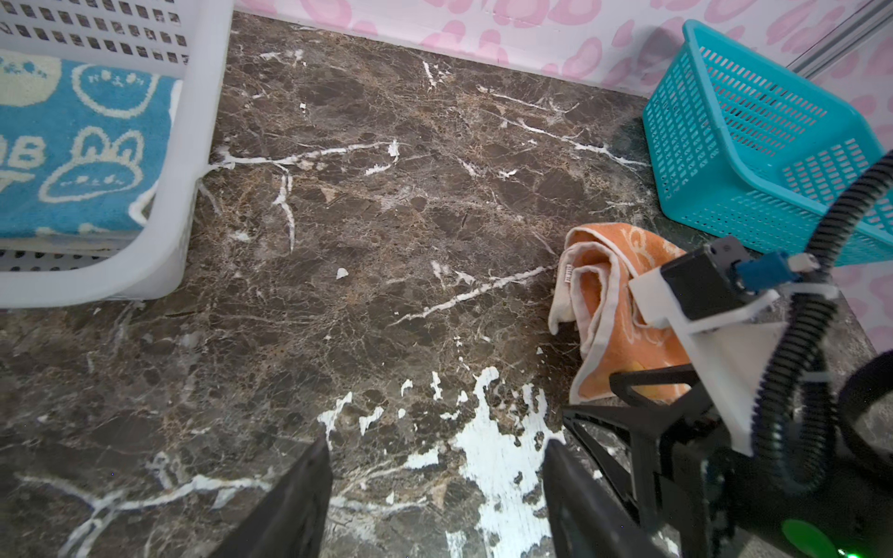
Between the orange towel seen at (612, 252) and the white basket seen at (147, 36), which object is the farther one from the gripper's fingertips?
A. the white basket B. the orange towel
=> A. the white basket
For the blue towel seen at (85, 117) to end up at the orange towel seen at (612, 252), does it shift right or left?
A. right B. left
=> A. right
Is a 30 centimeters forward movement of the gripper going to undershoot the blue towel seen at (85, 117) with the fingertips?
A. Yes B. No
=> B. No
Considering only up and down in the image, which one takes the gripper away from the blue towel seen at (85, 117)?
A. down B. up
=> A. down
